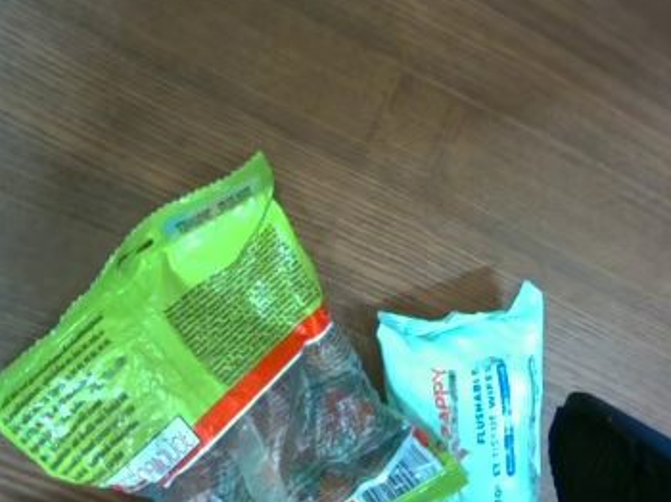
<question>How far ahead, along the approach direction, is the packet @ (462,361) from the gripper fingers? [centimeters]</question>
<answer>14</answer>
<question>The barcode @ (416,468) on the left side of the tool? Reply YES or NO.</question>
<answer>NO.</answer>
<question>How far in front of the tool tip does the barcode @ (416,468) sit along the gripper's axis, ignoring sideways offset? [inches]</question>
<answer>4</answer>
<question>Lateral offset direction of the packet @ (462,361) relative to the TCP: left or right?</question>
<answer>right</answer>
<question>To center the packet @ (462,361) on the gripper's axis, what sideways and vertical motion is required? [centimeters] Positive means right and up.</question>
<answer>9, -10</answer>
